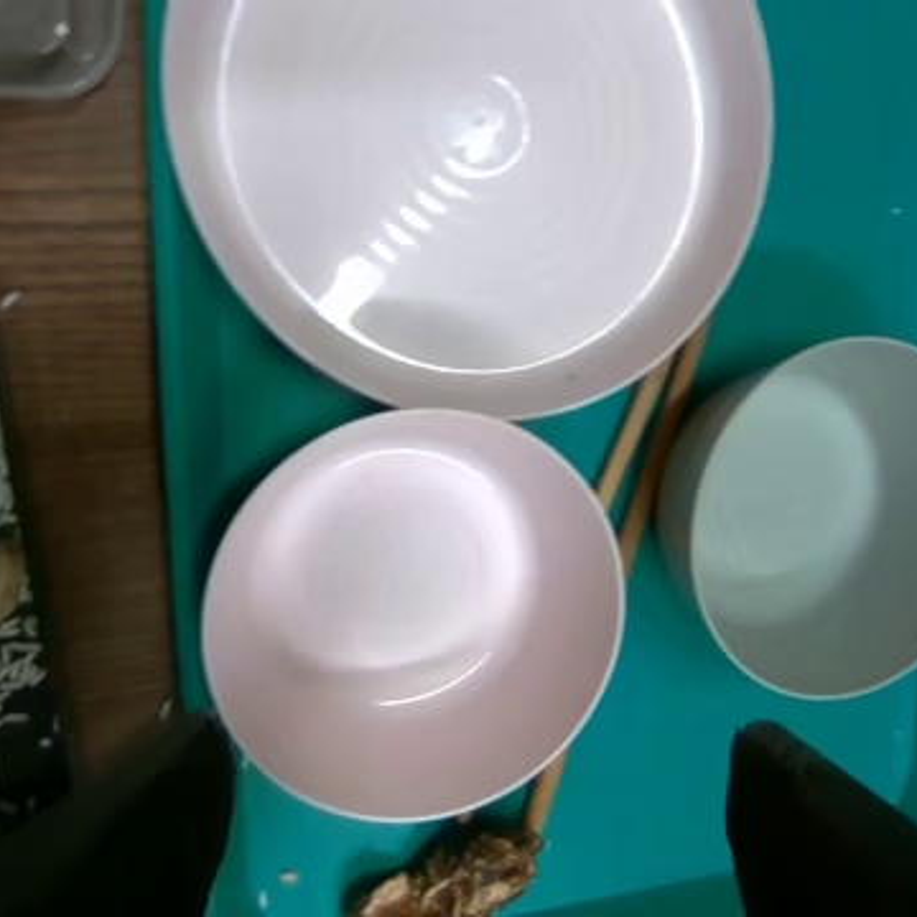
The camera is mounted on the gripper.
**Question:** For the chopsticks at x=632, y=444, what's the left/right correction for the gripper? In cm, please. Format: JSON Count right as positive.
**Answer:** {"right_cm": 5.2}

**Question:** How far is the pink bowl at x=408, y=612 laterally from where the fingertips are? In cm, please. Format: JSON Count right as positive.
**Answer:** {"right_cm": -2.4}

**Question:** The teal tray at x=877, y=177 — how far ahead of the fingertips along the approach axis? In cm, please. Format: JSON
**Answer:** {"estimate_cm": 25.0}

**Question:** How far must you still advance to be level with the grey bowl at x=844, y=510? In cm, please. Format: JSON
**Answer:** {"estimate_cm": 20.7}

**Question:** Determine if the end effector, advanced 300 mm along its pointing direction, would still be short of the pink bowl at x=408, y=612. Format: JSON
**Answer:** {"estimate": false}

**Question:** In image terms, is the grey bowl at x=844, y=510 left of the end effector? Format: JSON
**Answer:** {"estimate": false}

